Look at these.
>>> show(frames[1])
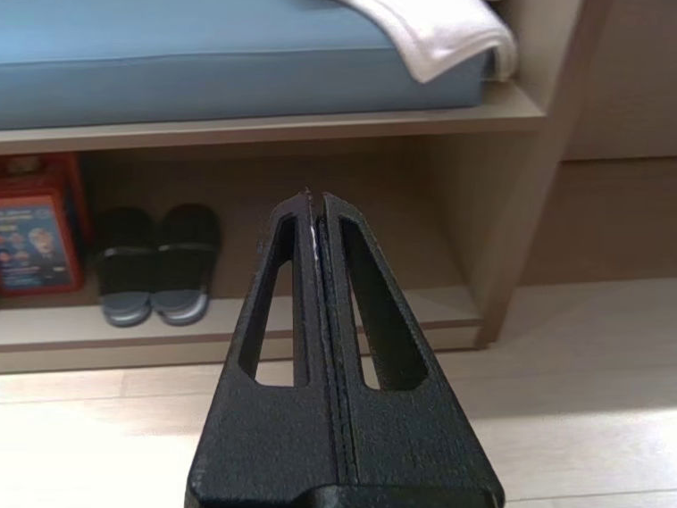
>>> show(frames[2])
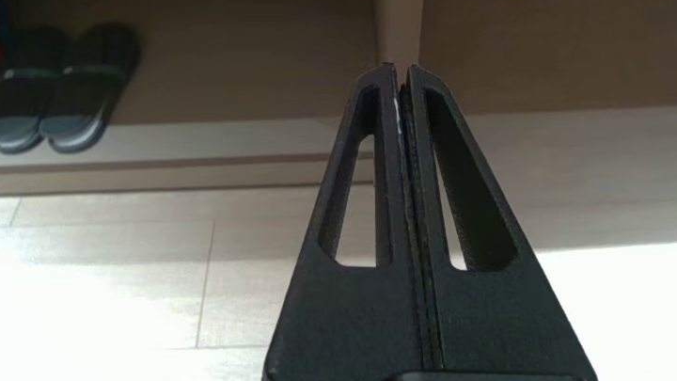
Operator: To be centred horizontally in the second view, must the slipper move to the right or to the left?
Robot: Right
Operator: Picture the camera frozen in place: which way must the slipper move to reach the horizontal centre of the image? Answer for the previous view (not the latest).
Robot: Right
